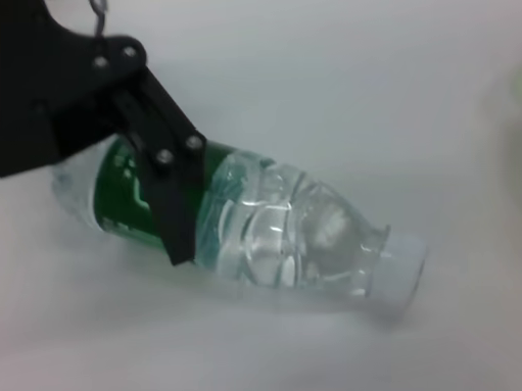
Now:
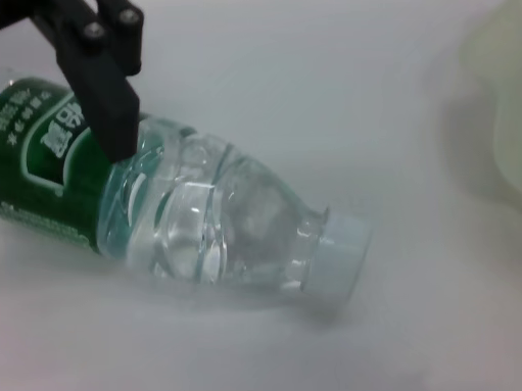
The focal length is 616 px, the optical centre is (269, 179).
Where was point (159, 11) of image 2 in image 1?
[239, 49]
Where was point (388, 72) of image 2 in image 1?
[448, 97]
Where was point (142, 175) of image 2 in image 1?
[229, 200]
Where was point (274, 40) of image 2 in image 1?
[341, 70]
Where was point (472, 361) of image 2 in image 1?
out of view
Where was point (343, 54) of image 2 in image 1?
[405, 81]
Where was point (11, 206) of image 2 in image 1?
[126, 226]
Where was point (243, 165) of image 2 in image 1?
[314, 190]
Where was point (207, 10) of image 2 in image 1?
[281, 46]
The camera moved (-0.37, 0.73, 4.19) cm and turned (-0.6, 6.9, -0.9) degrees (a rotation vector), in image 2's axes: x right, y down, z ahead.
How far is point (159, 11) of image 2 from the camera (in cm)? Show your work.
In image 1: (239, 49)
Lens distortion: small
Without the rotation = (239, 49) rotated by (0.6, -6.9, 0.9) degrees = (166, 39)
Parallax in y = 39 − 11 = 28 px
Pixels from centre = 39 − 179 = -140 px
Depth = (focal length × move down − pixels from centre × move ahead) / parallax = (616 × 0.73 − (-140) × 4.19) / 28 = (449.68 − (-586.6)) / 28 = 1036.28 / 28 = 37.0 cm
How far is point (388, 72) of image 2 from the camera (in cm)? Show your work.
In image 1: (448, 97)
Lens distortion: small
Without the rotation = (448, 97) rotated by (0.6, -6.9, 0.9) degrees = (371, 95)
Parallax in y = 95 − 72 = 23 px
Pixels from centre = 95 − 179 = -84 px
Depth = (focal length × move down − pixels from centre × move ahead) / parallax = (616 × 0.73 − (-84) × 4.19) / 23 = (449.68 − (-351.96)) / 23 = 801.64 / 23 = 34.9 cm
